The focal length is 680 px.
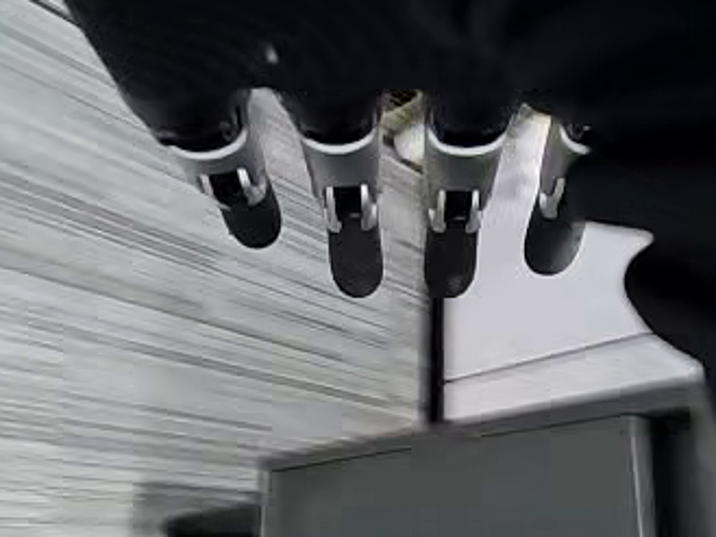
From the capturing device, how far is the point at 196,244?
85.1 centimetres

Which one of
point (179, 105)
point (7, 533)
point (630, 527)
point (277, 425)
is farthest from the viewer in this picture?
point (277, 425)

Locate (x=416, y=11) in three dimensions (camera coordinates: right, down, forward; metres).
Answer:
(0.006, -0.026, 0.074)

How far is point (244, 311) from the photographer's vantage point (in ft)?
2.85

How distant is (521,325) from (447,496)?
0.56m

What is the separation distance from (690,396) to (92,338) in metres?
0.60

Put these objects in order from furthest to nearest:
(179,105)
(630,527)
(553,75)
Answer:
(630,527) → (179,105) → (553,75)

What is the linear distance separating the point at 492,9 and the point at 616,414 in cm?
34.7

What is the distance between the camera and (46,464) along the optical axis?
2.202 ft

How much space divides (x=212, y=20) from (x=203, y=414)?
75.5 cm

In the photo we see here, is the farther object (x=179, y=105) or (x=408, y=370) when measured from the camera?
(x=408, y=370)

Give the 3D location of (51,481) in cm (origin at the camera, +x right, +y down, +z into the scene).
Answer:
(-29.5, 20.8, 66.9)

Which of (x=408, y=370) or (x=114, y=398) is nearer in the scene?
(x=114, y=398)

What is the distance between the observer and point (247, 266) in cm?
88.9

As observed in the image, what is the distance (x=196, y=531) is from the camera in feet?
2.44

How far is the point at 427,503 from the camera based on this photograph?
441 mm

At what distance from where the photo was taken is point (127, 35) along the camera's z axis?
8.6 cm

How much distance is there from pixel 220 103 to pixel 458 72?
1.54 inches

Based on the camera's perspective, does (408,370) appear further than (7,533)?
Yes

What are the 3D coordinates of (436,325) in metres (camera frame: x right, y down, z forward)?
(0.126, 0.093, 1.097)

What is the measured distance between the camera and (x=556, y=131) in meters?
0.10

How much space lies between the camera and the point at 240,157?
0.14m

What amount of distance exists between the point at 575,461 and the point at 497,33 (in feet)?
1.15
